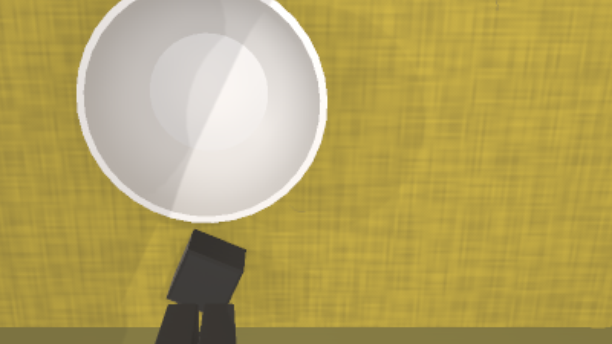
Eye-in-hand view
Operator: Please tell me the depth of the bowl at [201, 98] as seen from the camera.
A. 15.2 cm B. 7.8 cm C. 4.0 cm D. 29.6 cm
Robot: D.
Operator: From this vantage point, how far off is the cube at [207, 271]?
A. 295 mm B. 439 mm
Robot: A.
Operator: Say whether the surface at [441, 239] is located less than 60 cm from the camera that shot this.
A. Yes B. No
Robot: A.
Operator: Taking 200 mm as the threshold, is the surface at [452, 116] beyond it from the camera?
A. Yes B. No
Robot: A.
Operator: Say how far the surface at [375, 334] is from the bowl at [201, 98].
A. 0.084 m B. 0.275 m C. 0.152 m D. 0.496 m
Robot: C.
